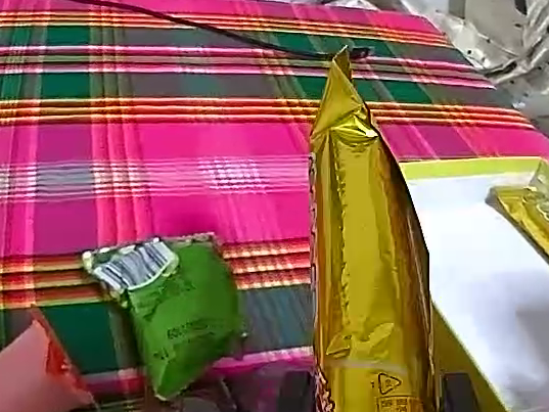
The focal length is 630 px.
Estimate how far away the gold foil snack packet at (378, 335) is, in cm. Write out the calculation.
Actual span ≈ 2.2 cm
Edges: (313, 338), (430, 334)
Span in the image = sqrt((430 - 313)^2 + (338 - 334)^2) = 117 px
Depth = focal length * actual span / span in the image = 630 * 2.2 / 117 = 11.8 cm
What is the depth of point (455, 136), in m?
0.465
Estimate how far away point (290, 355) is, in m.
0.270
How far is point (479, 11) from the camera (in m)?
0.831
